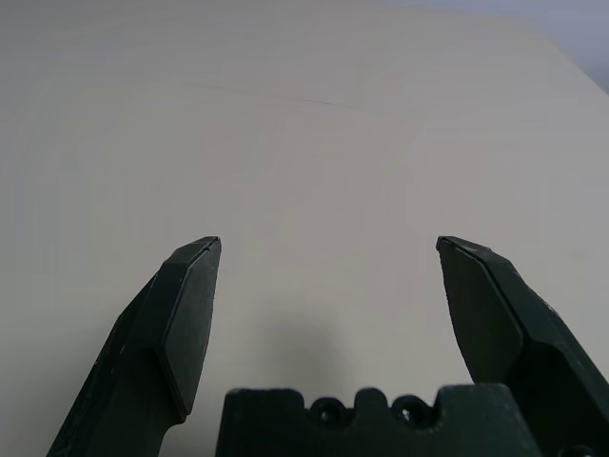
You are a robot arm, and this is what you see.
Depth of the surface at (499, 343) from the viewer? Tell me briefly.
The depth is 3.5 in.
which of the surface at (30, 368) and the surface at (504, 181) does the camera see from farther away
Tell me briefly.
The surface at (504, 181) is further.
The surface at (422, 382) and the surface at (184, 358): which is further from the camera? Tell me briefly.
Probably the surface at (422, 382).
